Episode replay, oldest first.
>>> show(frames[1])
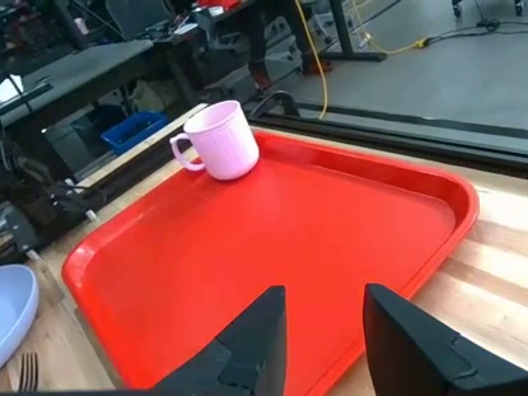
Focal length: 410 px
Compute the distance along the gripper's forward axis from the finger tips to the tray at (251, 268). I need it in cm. Around 31.0 centimeters to go.
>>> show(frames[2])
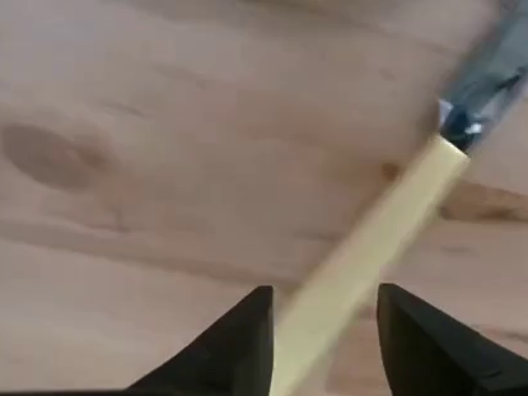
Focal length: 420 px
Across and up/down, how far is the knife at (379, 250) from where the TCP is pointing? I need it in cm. You'd go 2.0 centimeters to the right and 0.3 centimeters up.
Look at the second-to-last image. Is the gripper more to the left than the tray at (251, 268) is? No
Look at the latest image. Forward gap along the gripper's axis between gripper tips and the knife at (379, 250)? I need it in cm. Approximately 2.5 centimeters.
